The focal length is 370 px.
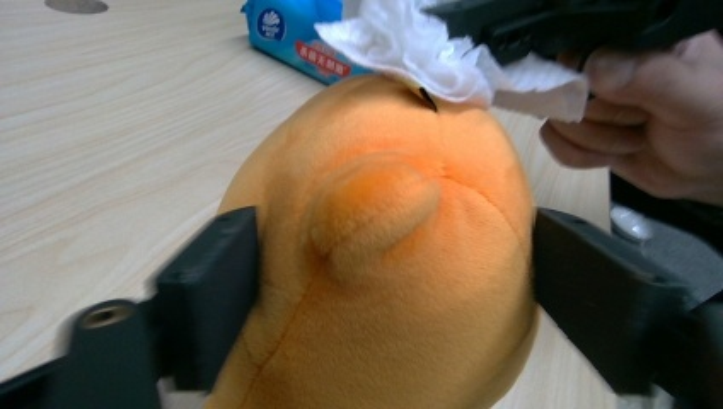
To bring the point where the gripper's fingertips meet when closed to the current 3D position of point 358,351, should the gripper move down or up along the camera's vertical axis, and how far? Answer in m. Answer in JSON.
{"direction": "down", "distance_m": 0.023}

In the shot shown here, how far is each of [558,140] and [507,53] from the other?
3.79 inches

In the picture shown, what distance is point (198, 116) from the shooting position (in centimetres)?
26.7

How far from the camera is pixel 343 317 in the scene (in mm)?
76

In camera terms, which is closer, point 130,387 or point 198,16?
point 130,387

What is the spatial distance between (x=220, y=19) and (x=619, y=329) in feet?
1.49

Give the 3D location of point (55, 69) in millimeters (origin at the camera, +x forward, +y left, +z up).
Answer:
(270, 225, 100)

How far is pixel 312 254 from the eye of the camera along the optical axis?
3.06 inches

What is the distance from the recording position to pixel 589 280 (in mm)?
75

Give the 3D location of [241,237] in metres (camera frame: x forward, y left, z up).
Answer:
(0.078, 0.025, -0.007)

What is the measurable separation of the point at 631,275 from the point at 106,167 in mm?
245

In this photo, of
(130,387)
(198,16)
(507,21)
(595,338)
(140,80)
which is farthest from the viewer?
(198,16)

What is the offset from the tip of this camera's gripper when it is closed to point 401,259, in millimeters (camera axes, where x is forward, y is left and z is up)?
(-39, 2, -4)

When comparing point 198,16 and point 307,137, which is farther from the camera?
point 198,16

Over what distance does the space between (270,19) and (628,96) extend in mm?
300

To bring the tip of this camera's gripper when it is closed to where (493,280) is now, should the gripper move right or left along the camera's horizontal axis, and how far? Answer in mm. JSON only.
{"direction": "right", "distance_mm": 19}

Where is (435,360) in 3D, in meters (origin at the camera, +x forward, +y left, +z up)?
(0.077, -0.015, -0.032)

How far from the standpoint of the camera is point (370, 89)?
9.3 centimetres

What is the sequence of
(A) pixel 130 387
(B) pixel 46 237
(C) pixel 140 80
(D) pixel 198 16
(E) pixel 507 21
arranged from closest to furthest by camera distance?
(A) pixel 130 387
(E) pixel 507 21
(B) pixel 46 237
(C) pixel 140 80
(D) pixel 198 16

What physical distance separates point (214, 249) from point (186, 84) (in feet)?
0.89

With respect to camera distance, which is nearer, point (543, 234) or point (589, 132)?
point (543, 234)

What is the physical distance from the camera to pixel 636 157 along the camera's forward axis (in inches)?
7.38

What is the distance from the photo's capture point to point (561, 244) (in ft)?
0.27

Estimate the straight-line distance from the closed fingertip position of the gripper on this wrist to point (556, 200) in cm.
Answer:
23.3

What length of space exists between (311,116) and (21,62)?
0.993 ft

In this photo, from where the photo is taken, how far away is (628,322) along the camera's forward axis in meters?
0.07

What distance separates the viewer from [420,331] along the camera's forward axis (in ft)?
0.25
